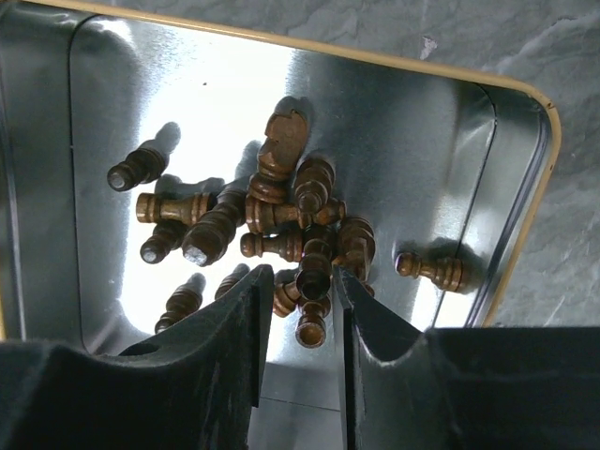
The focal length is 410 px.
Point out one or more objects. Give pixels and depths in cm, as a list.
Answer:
- yellow-rimmed metal tin [550,123]: 11.5 cm

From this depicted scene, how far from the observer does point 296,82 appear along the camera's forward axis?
168 millimetres

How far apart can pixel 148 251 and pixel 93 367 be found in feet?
0.463

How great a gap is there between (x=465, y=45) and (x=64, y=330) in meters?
0.228

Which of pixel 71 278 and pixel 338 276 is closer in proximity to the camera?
pixel 338 276

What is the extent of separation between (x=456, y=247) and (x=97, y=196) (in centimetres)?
17.0

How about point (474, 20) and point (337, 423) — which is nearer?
point (474, 20)

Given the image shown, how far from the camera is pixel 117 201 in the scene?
194 millimetres

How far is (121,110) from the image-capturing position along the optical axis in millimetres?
178

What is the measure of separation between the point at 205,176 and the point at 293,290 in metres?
0.065

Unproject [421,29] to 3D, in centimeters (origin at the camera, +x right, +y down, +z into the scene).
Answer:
(4.9, -7.8, 16.0)

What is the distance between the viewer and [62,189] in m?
0.187

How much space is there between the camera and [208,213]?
0.537ft

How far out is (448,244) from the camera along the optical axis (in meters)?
0.187

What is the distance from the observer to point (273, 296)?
17.4cm

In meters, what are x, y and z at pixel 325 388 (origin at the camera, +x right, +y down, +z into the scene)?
(0.015, 0.091, 0.225)

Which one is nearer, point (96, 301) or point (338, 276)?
point (338, 276)

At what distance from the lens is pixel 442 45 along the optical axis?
6.36 inches
